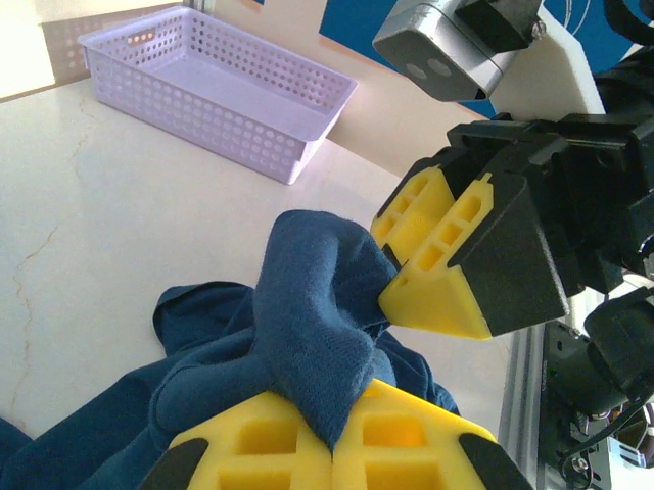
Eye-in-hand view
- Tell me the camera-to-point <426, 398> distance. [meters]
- Roughly 0.376 m
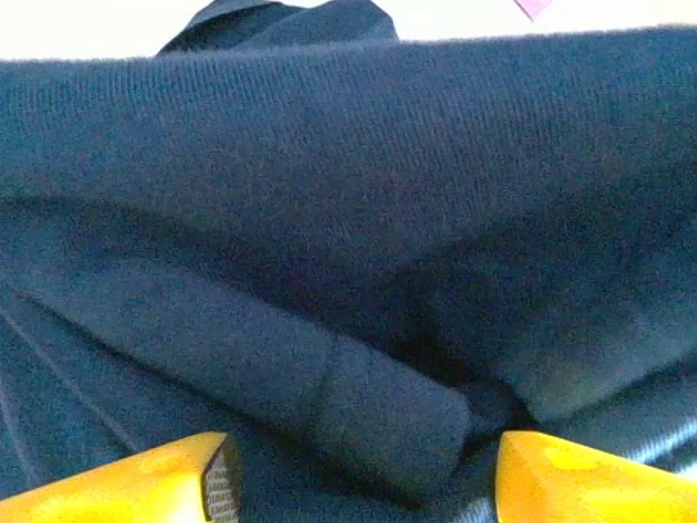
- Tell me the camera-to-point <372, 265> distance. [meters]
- Roughly 0.098 m
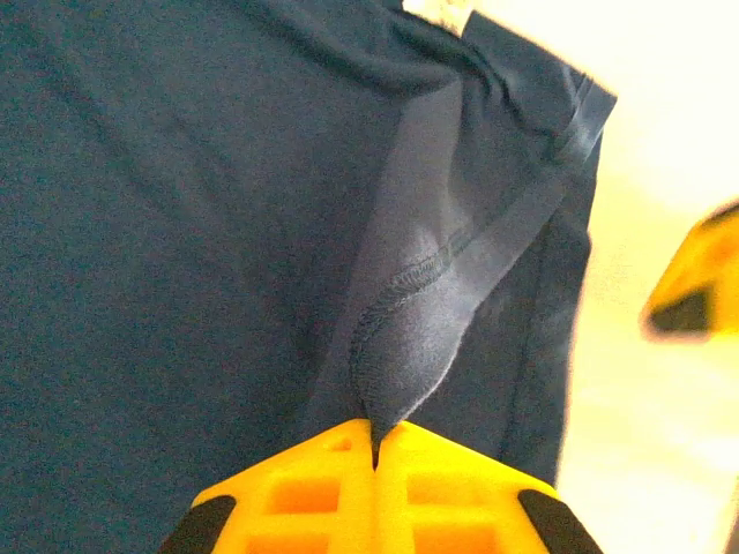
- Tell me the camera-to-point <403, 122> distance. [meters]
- Roughly 0.225 m
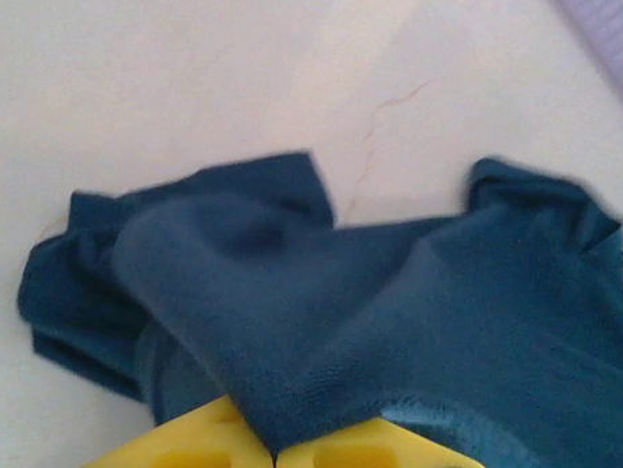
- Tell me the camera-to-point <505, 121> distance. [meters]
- Roughly 0.448 m
